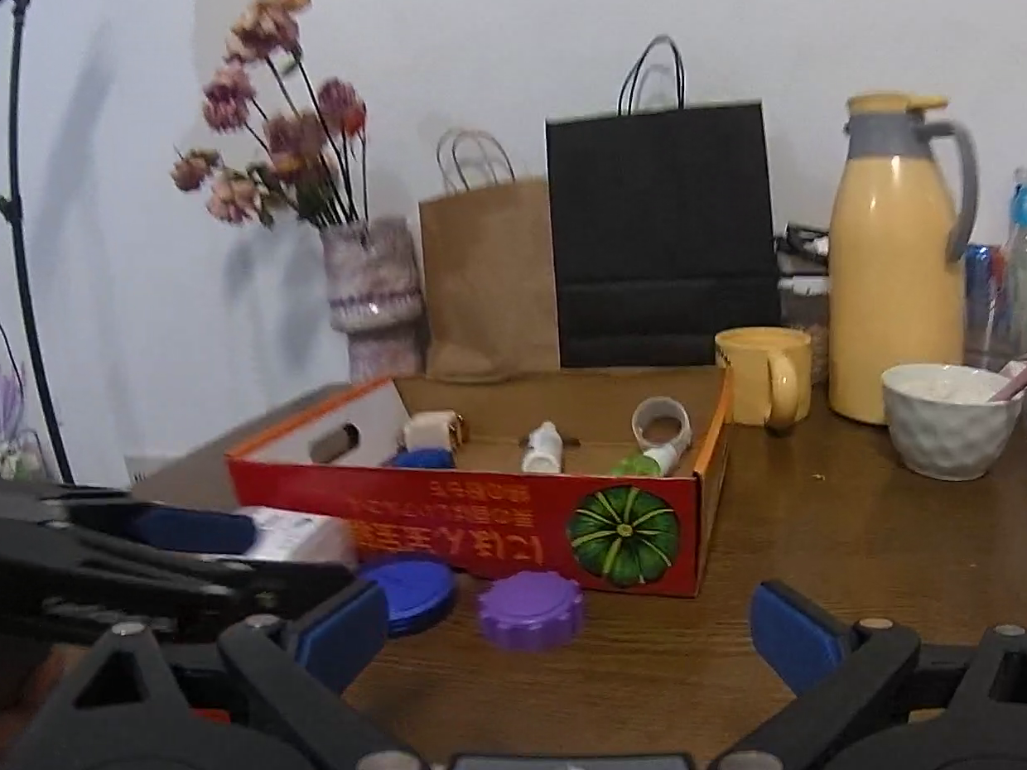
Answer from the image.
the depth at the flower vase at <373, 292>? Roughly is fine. About 77 cm
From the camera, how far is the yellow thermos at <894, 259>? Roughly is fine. About 47 cm
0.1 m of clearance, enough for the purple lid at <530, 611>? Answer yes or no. Yes
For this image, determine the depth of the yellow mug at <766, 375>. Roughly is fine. About 53 cm
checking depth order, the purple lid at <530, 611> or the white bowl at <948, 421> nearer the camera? The purple lid
